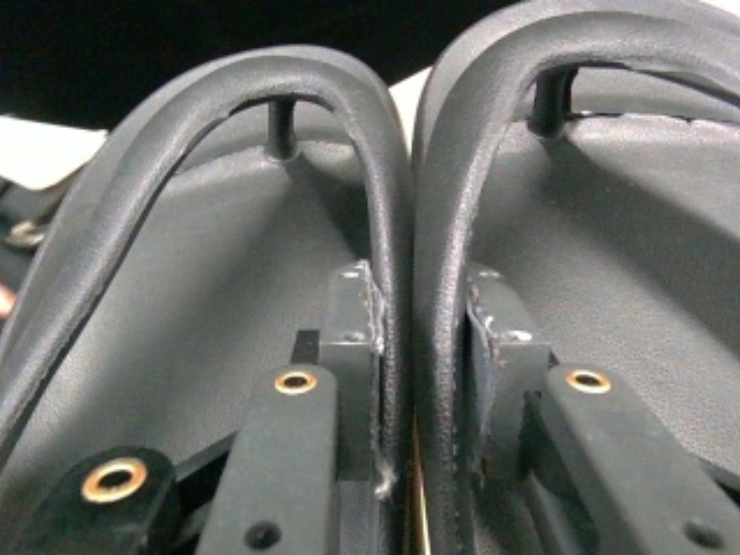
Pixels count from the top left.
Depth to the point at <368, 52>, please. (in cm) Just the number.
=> 126.6
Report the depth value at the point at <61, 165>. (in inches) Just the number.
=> 11.4
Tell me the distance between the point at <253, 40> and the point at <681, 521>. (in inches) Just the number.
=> 50.2
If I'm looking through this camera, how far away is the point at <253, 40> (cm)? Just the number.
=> 115.1
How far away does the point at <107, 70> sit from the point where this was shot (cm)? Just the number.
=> 105.2
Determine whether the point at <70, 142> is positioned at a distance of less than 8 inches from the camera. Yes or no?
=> No
